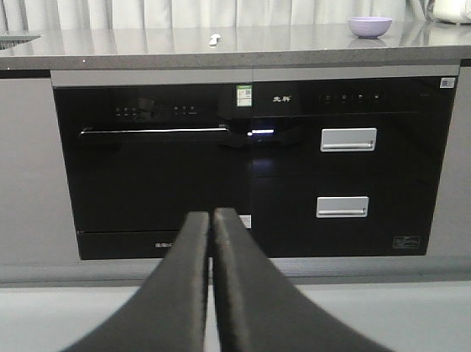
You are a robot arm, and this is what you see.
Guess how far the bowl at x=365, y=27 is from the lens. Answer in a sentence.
It's 4.2 ft away.
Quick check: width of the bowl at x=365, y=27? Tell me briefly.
0.2 ft wide.
